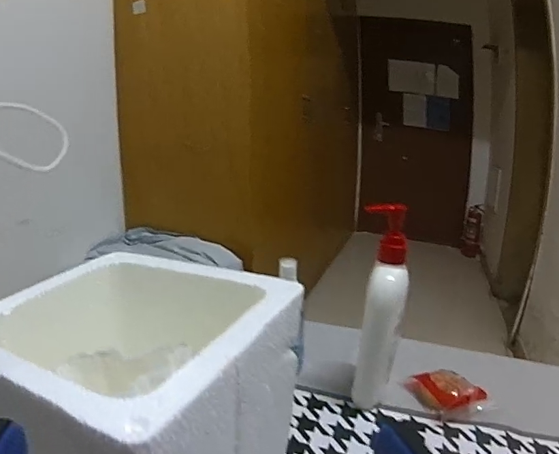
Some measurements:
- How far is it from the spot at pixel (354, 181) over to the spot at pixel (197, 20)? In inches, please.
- 101.3 inches
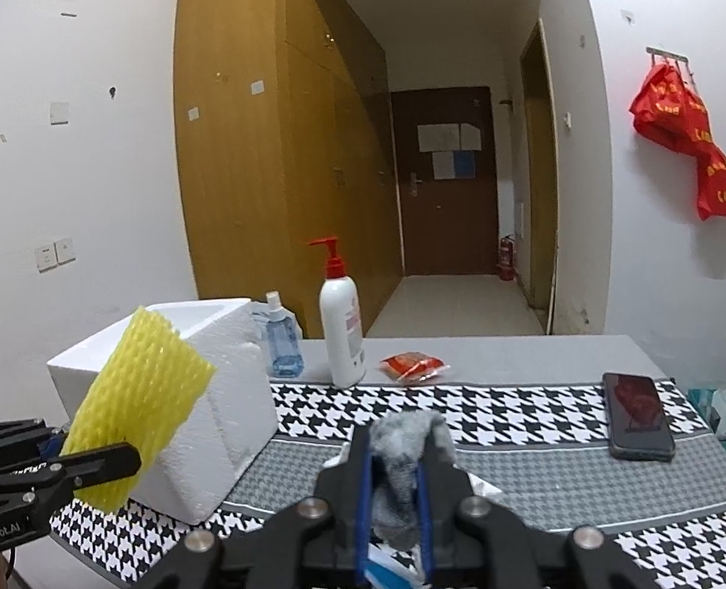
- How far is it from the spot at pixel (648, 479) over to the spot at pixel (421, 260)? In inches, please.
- 152.2 inches
